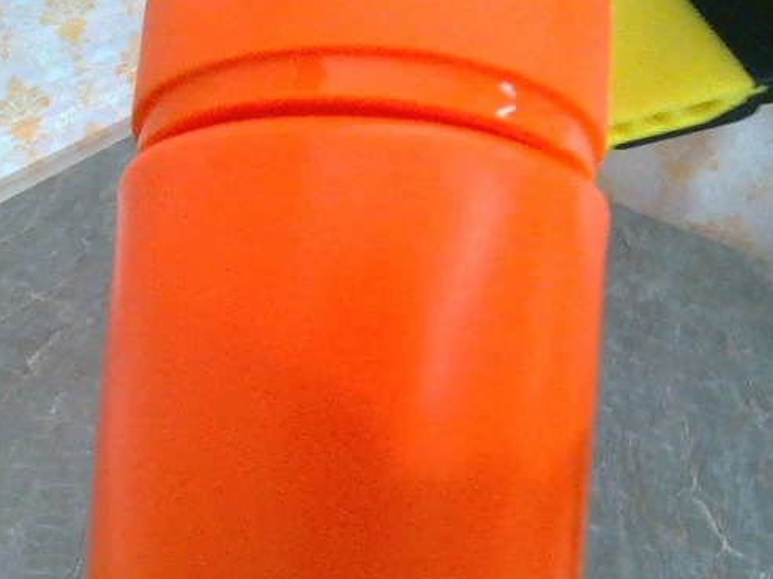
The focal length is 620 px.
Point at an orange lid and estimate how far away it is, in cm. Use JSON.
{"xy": [500, 49], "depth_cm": 4.9}
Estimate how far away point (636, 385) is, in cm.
43.1
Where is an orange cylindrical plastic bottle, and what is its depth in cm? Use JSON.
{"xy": [343, 455], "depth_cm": 4.9}
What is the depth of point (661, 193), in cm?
62.7
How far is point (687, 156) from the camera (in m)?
0.60
